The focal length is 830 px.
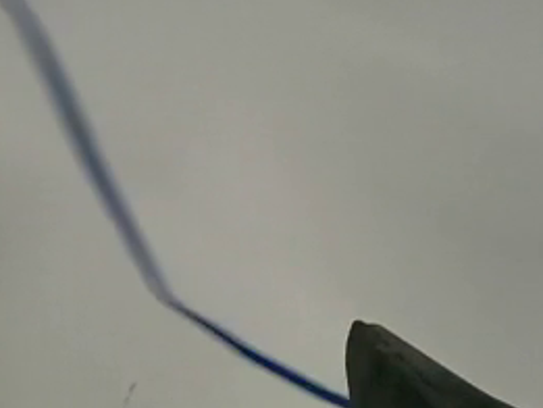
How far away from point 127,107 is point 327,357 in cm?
20.1

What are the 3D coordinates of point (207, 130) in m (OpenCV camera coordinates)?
(-0.036, -0.040, 0.453)

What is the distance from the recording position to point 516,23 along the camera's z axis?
0.408m

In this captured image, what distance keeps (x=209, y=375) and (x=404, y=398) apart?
0.929 ft

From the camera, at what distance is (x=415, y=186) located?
0.392 meters

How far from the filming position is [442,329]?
358 mm

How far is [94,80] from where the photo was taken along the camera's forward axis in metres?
0.504

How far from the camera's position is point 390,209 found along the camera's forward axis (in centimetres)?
39.1

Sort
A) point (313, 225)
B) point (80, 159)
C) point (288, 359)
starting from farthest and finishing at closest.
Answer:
point (80, 159) → point (313, 225) → point (288, 359)

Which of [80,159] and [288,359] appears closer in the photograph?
[288,359]

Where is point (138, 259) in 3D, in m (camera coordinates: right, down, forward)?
(-0.071, 0.029, 0.434)

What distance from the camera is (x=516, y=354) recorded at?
0.342m

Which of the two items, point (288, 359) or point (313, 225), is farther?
point (313, 225)

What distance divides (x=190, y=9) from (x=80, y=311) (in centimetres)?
19.4

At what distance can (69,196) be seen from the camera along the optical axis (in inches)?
18.59

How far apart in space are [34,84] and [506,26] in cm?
28.9

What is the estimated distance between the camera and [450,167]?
389 mm

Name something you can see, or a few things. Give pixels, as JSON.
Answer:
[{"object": "cable", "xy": [69, 130]}]
